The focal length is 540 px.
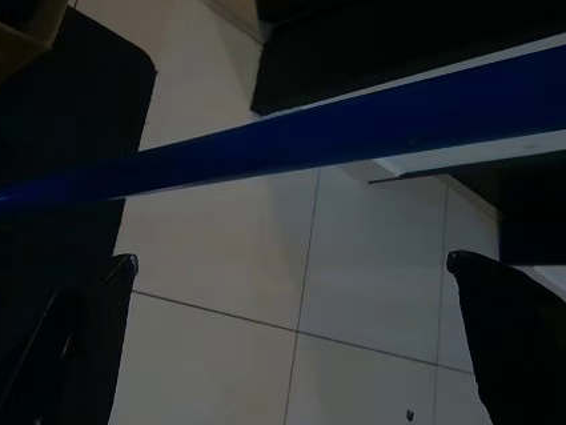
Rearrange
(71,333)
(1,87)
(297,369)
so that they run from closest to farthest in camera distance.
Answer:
(71,333)
(1,87)
(297,369)

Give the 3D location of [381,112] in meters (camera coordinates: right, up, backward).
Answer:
(0.024, 0.025, -0.134)

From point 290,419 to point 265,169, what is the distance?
83.6 centimetres

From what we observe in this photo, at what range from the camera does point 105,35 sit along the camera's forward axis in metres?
0.70

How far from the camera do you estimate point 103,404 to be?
0.290 feet

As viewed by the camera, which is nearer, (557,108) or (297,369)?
(557,108)

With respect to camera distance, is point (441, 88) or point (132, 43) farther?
point (132, 43)

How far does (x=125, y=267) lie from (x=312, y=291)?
0.86m

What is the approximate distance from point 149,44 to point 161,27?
3.8 centimetres

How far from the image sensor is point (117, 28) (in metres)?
0.73

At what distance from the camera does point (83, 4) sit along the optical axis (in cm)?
68.6

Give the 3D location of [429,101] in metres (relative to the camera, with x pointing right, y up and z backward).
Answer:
(0.034, 0.026, -0.126)

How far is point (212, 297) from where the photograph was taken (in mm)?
833

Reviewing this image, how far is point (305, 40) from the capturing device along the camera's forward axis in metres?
0.86

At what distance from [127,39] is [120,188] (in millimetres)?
591

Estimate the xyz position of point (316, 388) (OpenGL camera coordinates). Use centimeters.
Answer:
(5.5, -30.3, -95.7)

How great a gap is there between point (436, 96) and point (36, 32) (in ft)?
1.53

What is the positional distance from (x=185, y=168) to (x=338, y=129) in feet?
0.21

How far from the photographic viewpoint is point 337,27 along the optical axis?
2.704 ft

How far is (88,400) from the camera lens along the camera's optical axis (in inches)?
3.19

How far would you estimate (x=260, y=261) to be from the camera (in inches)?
35.16

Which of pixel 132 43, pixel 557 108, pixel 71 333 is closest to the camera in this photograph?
pixel 71 333
